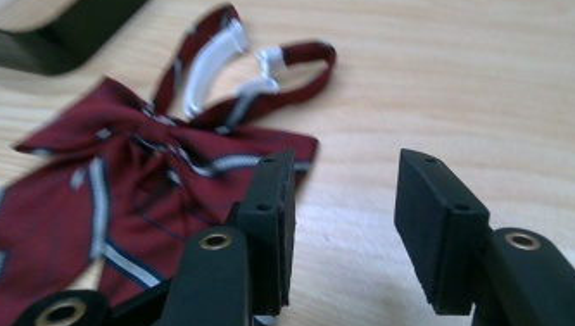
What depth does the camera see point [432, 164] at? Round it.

about 9 cm

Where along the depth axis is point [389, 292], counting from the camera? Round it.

about 13 cm

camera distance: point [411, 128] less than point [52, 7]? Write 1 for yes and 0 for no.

1

